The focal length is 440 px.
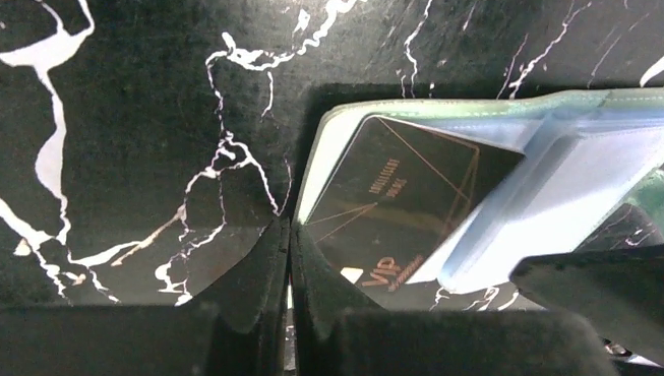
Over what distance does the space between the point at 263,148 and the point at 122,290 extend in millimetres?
80

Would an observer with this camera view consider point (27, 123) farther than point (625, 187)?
No

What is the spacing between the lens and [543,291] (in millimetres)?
153

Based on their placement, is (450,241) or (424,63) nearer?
(424,63)

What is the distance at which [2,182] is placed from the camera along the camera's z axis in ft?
0.346

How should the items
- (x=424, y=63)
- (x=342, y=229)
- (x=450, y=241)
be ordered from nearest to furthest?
(x=424, y=63)
(x=342, y=229)
(x=450, y=241)

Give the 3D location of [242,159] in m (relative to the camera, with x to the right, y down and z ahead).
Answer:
(-0.026, -0.008, 0.126)

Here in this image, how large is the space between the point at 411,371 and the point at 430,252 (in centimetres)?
16.1

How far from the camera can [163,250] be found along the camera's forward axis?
145mm

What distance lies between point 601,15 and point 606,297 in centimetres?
8.3

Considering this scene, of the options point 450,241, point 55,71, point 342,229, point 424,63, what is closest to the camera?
point 55,71

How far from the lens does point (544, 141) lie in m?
0.158

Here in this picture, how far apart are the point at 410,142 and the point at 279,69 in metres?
0.050

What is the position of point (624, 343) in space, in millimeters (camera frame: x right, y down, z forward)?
(94, 50, 150)

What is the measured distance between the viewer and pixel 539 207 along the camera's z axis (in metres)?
0.179

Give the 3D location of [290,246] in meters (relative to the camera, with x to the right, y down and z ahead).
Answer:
(-0.013, 0.018, 0.132)

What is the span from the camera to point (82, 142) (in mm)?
105

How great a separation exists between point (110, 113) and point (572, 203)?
17.5 centimetres

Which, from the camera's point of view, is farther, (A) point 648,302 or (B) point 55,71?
(A) point 648,302

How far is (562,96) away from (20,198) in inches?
6.49

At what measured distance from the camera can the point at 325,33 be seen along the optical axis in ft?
0.343

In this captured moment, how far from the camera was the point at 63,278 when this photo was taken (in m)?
0.140

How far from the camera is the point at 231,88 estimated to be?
0.107 m
